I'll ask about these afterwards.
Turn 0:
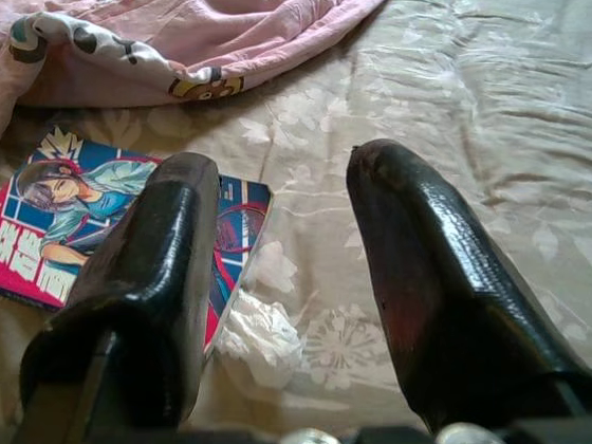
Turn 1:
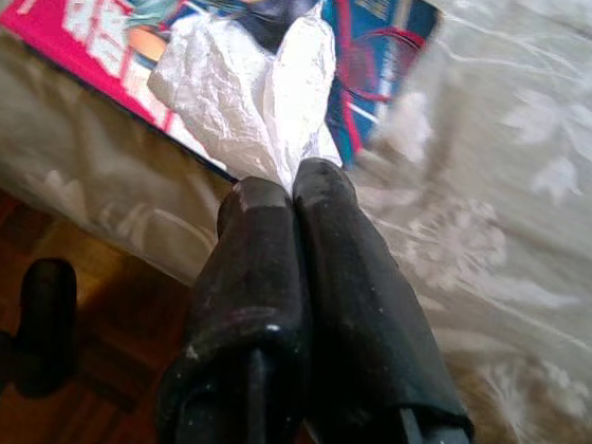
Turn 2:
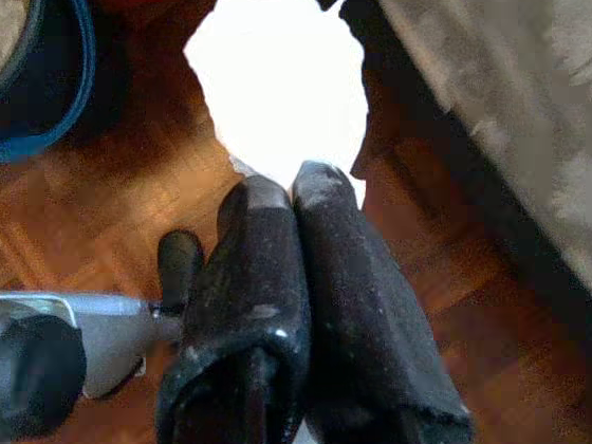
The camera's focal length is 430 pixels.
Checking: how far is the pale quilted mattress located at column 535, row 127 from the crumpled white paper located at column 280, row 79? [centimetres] 36.7 centimeters
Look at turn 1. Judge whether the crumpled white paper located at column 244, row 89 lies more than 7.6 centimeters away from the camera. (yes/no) yes
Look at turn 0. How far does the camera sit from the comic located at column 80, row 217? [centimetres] 31.9 centimeters
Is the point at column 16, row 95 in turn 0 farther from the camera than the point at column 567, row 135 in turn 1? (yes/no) yes
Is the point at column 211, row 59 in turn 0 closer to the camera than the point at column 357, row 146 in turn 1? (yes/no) no
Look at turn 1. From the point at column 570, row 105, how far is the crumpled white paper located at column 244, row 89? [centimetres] 24.9 centimeters
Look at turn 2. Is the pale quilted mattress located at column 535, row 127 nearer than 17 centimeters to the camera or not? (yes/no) no
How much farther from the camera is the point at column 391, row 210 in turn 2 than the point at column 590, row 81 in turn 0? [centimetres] 15.8 centimeters
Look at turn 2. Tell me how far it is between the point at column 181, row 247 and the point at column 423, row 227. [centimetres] 36.8 centimeters
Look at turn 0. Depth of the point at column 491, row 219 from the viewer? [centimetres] 37.2 centimeters
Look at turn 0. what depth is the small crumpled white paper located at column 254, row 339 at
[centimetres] 27.6 centimeters
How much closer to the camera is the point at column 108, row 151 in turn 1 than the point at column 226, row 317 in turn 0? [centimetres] 4.5 centimeters
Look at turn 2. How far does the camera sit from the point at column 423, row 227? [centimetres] 66.0 centimeters
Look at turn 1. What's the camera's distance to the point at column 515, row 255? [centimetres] 26.2 centimeters
